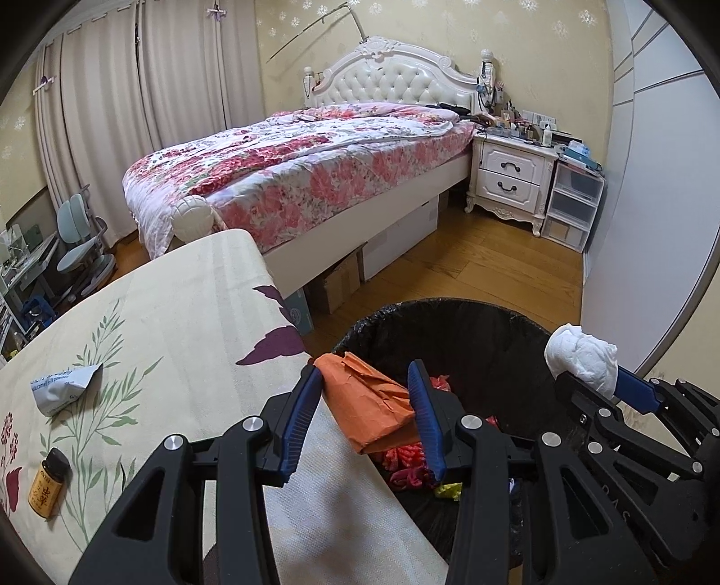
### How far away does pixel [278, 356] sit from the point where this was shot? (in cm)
17.4

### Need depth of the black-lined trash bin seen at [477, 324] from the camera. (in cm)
29.1

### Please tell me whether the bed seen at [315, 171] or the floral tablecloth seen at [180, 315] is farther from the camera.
bed

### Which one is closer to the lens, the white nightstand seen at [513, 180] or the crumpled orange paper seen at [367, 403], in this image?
crumpled orange paper

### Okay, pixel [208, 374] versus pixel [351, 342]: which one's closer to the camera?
pixel [208, 374]

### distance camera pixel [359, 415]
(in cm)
10.2

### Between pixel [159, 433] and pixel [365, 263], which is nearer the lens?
pixel [159, 433]

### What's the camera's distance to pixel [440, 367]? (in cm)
30.9

